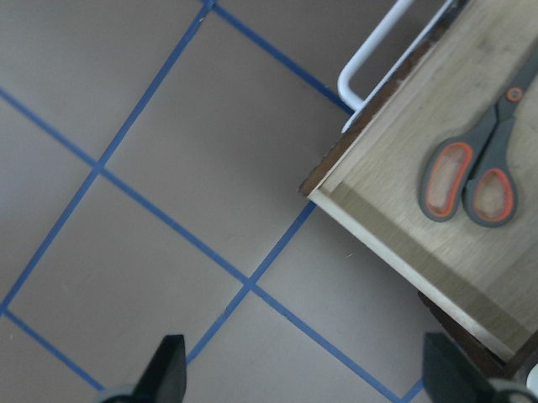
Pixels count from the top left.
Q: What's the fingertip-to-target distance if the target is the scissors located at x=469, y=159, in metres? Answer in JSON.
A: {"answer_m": 0.24}
